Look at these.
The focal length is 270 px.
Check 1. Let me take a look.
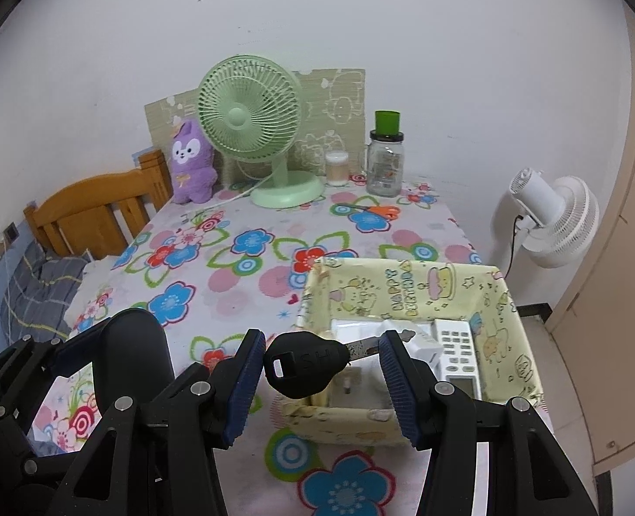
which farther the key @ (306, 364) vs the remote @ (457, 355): the remote
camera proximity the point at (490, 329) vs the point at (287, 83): the point at (490, 329)
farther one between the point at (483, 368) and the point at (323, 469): the point at (483, 368)
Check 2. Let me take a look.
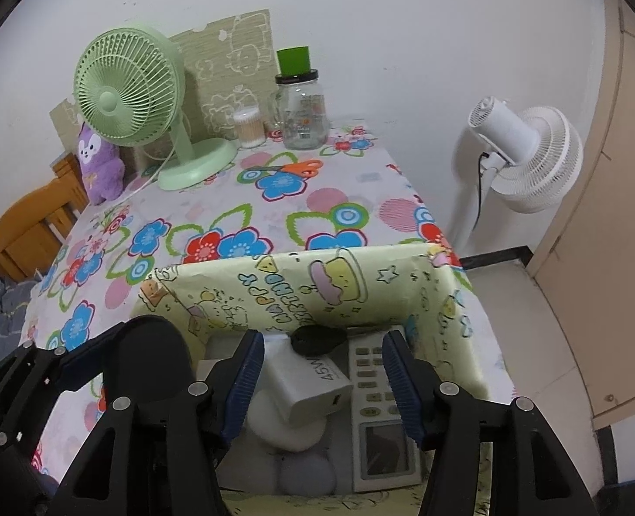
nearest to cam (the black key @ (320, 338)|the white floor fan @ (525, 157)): the black key
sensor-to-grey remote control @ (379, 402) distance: 6.1 inches
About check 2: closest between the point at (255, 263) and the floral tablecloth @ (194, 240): the point at (255, 263)
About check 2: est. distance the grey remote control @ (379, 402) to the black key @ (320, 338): 2.4 inches
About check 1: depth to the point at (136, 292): 15.1 inches
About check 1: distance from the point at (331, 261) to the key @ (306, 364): 6.1 inches
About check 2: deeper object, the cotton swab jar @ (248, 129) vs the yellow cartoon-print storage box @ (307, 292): the cotton swab jar
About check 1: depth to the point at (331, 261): 10.2 inches
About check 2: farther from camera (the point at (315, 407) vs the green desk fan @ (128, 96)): the green desk fan @ (128, 96)
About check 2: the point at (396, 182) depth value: 14.1 inches
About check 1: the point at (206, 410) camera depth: 2.7 inches
